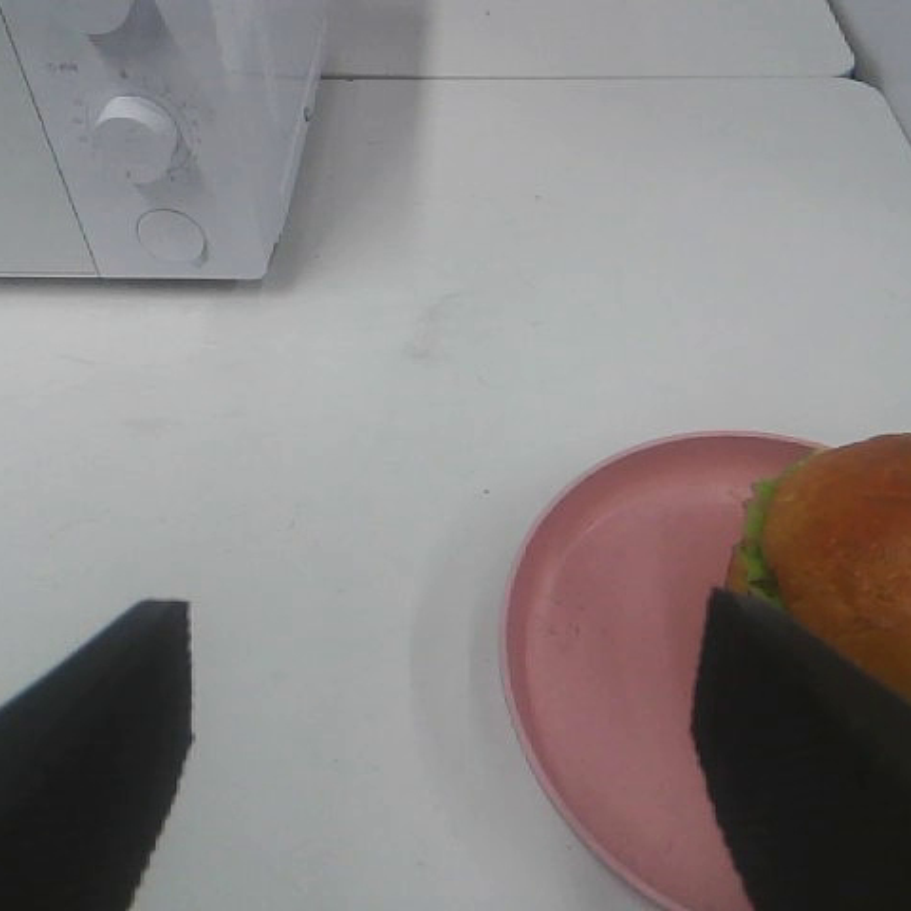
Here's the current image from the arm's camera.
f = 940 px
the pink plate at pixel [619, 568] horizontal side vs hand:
right
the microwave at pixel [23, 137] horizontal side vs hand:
left
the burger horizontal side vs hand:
right
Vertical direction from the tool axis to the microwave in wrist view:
up
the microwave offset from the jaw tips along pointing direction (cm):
38.4
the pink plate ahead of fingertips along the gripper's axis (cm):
25.0
